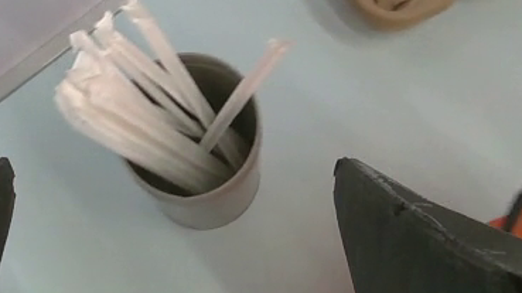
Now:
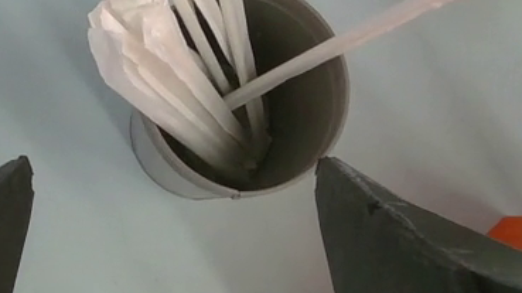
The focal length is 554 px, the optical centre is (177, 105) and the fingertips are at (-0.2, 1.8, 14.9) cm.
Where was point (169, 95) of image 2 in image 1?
[134, 138]
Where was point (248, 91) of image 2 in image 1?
[212, 133]
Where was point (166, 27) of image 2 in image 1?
[114, 90]
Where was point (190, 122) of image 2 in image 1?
[161, 158]
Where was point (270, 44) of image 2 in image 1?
[221, 96]
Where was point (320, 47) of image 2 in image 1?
[237, 91]
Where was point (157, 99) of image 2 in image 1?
[125, 142]
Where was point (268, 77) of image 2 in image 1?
[218, 119]
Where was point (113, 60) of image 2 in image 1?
[71, 112]
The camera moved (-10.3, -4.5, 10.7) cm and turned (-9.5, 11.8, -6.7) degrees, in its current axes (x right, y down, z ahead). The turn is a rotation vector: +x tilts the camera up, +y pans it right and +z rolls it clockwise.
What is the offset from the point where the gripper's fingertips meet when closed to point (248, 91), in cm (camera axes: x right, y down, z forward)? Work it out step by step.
Same point in image 1: (212, 133)
Lens distortion: small
Without the rotation = (212, 133) rotated by (9.5, -11.8, 6.7) degrees = (99, 38)
Disparity in x = 99 - 248 = -149 px
Pixels from centre = 99 - 177 = -78 px
Depth = (focal length × move right - pixels from centre × move ahead) / disparity = (554 × (-10.3) - (-78) × 10.7) / (-149) = (-5706.2 - (-834.6)) / (-149) = -4871.6 / (-149) = 32.7 cm
Right of the camera = (x - centre x) × depth / focal length = (248 - 177) × 32.7 / 554 = 4.2 cm
Down from the camera = (y - centre y) × depth / focal length = (91 - 105) × 32.7 / 554 = -0.8 cm
From the fingertips = (right, down, depth) - fingertips = (4.2, -0.8, 32.7) - (-0.2, 1.8, 14.9) = (4.4, -2.6, 17.8) cm
Between the fingers? no
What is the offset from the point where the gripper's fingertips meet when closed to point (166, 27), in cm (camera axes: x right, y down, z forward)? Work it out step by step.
Same point in image 1: (114, 90)
Lens distortion: small
Without the rotation = (114, 90) rotated by (9.5, -11.8, 6.7) degrees = (-1, -21)
Disparity in x = -1 - 166 = -167 px
Pixels from centre = -1 - 177 = -178 px
Depth = (focal length × move right - pixels from centre × move ahead) / disparity = (554 × (-10.3) - (-178) × 10.7) / (-167) = (-5706.2 - (-1904.6)) / (-167) = -3801.6 / (-167) = 22.8 cm
Right of the camera = (x - centre x) × depth / focal length = (166 - 177) × 22.8 / 554 = -0.5 cm
Down from the camera = (y - centre y) × depth / focal length = (27 - 105) × 22.8 / 554 = -3.2 cm
From the fingertips = (right, down, depth) - fingertips = (-0.5, -3.2, 22.8) - (-0.2, 1.8, 14.9) = (-0.3, -5.0, 7.9) cm
Between the fingers? no
